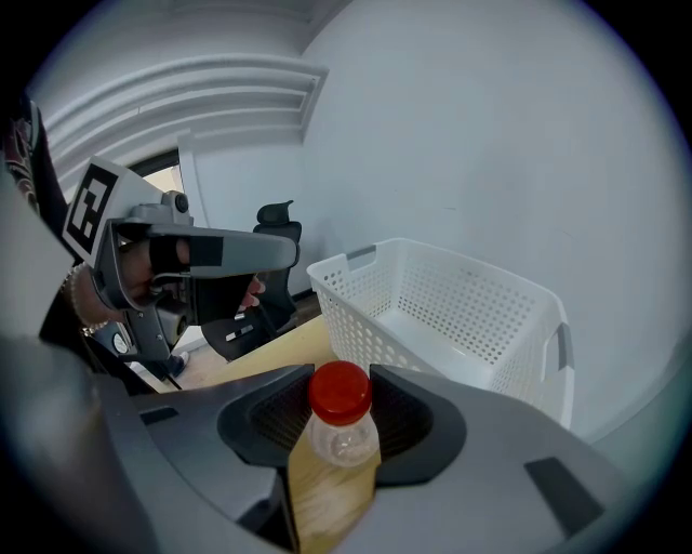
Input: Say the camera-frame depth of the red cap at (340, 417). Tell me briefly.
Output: Approximately 2.8 inches.
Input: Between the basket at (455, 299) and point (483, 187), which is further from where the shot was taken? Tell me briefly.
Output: Point (483, 187) is the farther one.
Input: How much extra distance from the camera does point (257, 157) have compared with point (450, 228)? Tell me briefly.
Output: About 17.8 inches.
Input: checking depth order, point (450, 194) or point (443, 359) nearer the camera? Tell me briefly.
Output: It's point (443, 359).
